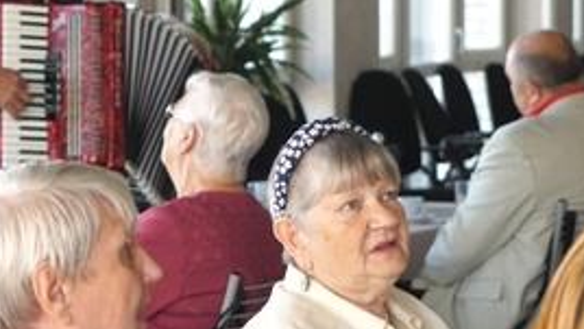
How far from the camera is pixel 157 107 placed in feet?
32.2

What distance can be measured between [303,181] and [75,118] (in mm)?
4020

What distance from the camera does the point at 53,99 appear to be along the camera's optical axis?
31.4 feet

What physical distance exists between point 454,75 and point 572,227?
9.05m

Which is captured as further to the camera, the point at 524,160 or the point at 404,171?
the point at 404,171

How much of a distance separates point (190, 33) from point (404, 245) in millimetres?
4395

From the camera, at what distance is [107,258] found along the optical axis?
13.8 ft

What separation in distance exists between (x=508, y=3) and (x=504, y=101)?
1.93 meters

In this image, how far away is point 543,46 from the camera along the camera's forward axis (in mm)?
10239

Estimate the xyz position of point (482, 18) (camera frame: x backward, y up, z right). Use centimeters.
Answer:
(-2089, 83, 109)

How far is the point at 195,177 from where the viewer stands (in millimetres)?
7332

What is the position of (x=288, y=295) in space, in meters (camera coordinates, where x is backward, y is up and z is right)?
(-5.38, -0.19, 0.00)

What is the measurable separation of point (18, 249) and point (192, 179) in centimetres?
322

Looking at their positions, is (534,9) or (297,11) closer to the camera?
(297,11)

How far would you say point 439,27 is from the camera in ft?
64.4

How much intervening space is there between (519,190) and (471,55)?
1067 centimetres

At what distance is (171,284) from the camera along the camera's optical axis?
22.9ft

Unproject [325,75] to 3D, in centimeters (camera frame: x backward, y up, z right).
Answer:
(-1643, 40, 15)

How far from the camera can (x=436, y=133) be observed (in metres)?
17.5

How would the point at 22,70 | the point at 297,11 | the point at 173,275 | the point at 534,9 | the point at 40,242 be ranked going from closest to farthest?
1. the point at 40,242
2. the point at 173,275
3. the point at 22,70
4. the point at 297,11
5. the point at 534,9

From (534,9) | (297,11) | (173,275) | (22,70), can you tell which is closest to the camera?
(173,275)

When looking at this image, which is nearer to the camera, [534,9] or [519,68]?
[519,68]

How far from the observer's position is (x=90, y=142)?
31.6 ft
